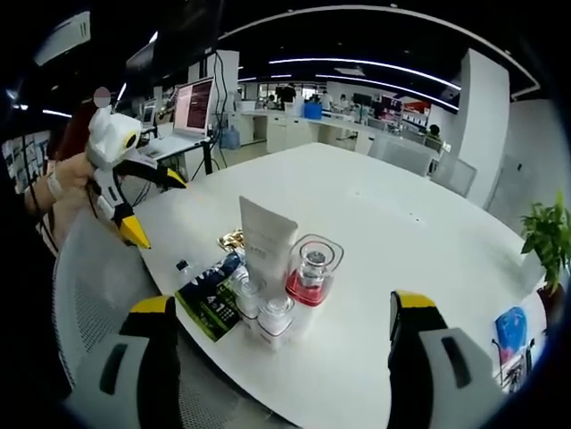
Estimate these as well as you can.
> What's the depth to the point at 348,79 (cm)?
approx. 438.5 cm
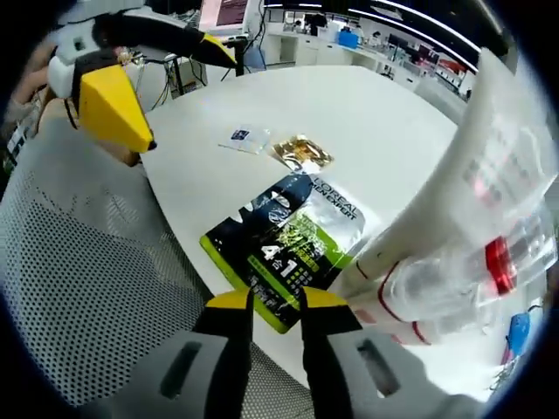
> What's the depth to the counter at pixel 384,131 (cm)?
approx. 30.7 cm
